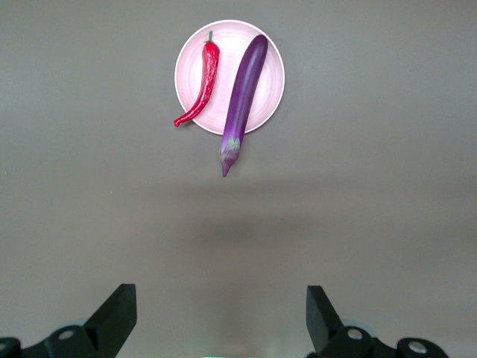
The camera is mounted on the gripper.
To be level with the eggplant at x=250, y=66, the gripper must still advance 13.8 in.
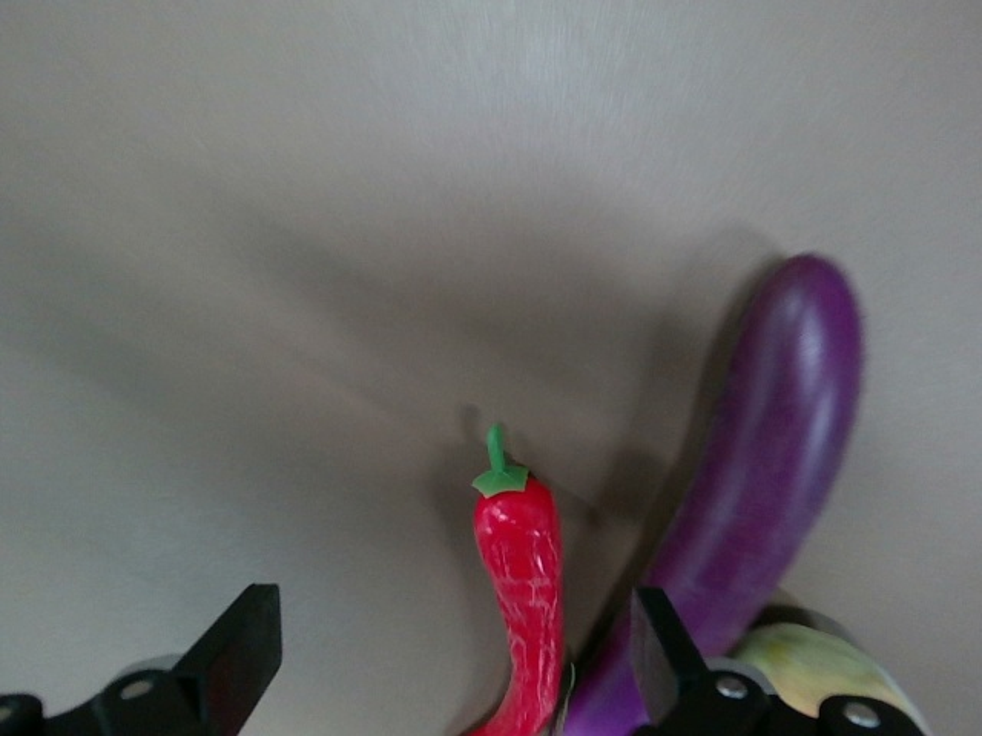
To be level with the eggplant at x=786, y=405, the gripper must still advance 0.4 in.
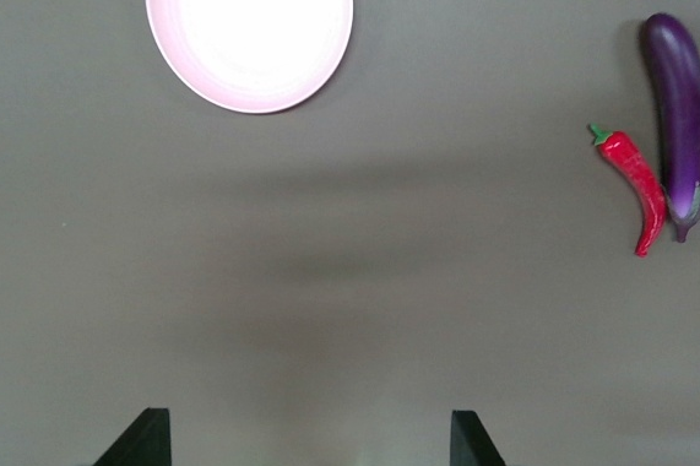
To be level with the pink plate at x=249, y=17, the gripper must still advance 12.9 in.
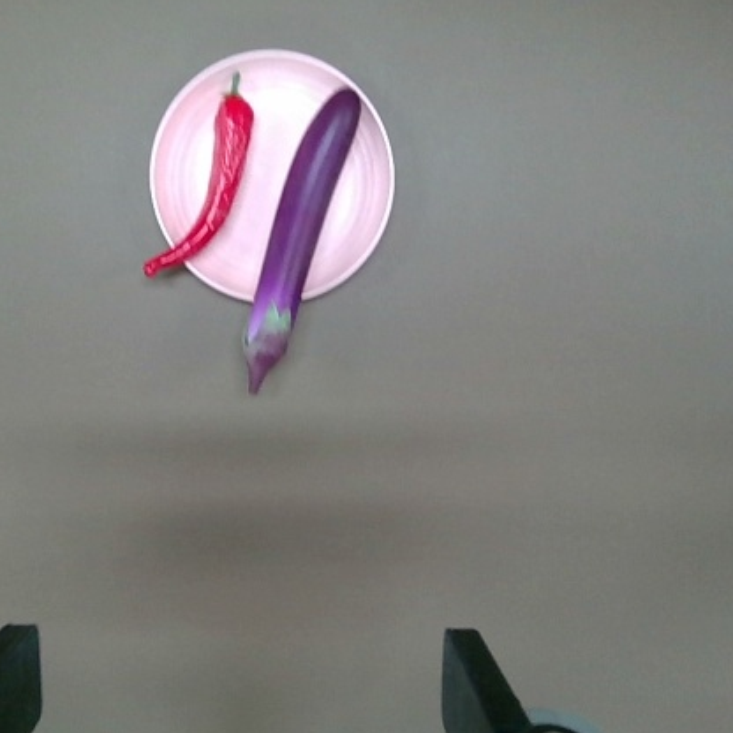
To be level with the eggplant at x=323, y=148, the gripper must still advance 15.3 in.
